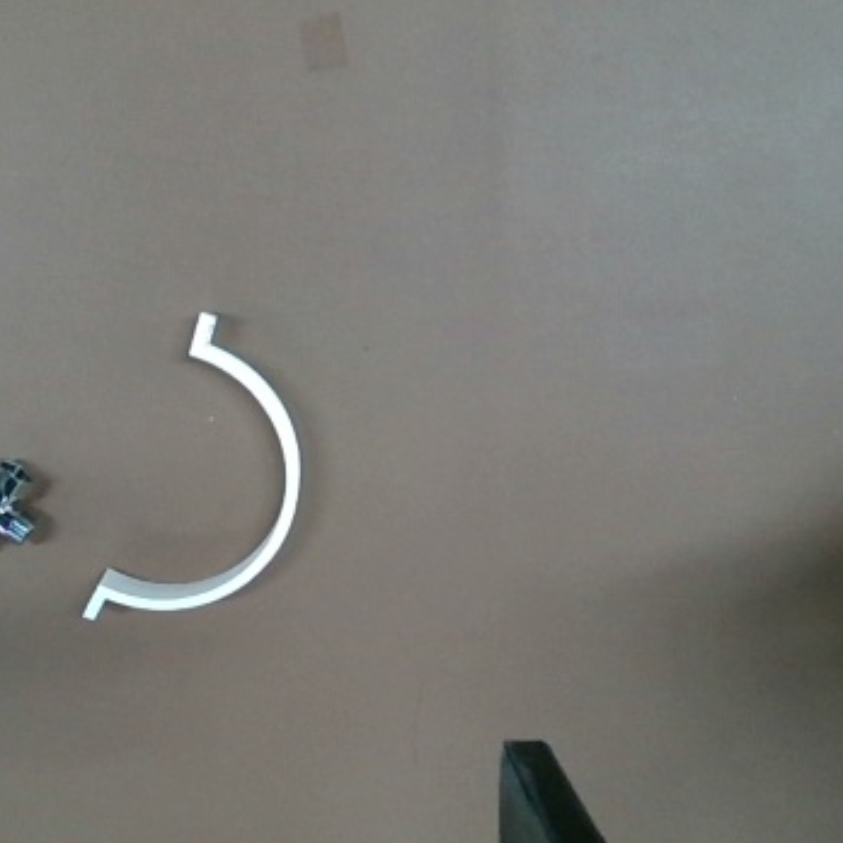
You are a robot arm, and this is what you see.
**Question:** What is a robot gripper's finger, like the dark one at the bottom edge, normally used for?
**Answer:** It is used to grasp and hold objects.

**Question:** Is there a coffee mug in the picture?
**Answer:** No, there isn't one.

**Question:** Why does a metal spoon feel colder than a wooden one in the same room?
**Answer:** Metal conducts heat away from your hand faster than wood does.

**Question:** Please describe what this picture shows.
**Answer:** A white curved piece with bent ends lies on a plain brownish surface, with a shiny metal object at the left edge and a dark pointed gripper tip at the bottom.

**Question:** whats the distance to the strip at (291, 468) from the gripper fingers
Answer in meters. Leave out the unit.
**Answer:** 0.391

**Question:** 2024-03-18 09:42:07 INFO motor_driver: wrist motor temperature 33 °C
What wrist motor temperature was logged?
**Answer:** 33 °C

